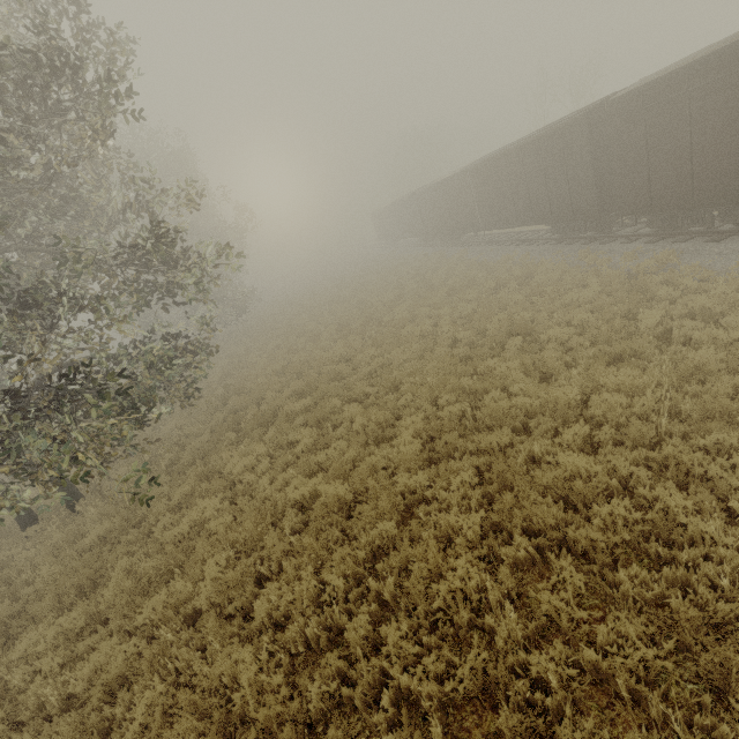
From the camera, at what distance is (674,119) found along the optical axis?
10.3 m

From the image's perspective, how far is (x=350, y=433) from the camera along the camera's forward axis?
31.4 feet

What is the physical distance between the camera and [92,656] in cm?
557

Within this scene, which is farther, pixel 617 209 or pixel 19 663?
pixel 617 209

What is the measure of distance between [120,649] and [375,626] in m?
4.11

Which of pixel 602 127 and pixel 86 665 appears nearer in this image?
pixel 86 665

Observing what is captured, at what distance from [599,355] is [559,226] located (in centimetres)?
1154

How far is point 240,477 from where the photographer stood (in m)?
9.09

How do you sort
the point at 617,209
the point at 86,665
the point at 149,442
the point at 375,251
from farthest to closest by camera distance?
the point at 375,251, the point at 617,209, the point at 149,442, the point at 86,665

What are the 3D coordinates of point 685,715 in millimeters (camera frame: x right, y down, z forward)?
(2855, 3126, 3340)

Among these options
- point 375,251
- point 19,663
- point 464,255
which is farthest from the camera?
point 375,251

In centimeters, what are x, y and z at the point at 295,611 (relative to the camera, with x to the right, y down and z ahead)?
(-108, 351, 536)

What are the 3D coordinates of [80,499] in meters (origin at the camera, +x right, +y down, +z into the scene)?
(-8.50, 3.82, 10.86)

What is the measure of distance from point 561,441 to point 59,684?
883 centimetres

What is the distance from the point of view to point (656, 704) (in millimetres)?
3238

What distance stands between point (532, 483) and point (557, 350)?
16.2 ft

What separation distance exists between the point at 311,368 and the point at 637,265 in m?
12.3

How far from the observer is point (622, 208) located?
13.0m

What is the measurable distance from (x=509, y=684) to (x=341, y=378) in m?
10.5

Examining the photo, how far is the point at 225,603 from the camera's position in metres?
5.78

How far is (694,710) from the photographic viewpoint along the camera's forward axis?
11.0 feet

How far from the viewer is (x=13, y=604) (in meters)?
7.92

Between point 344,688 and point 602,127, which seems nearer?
point 344,688
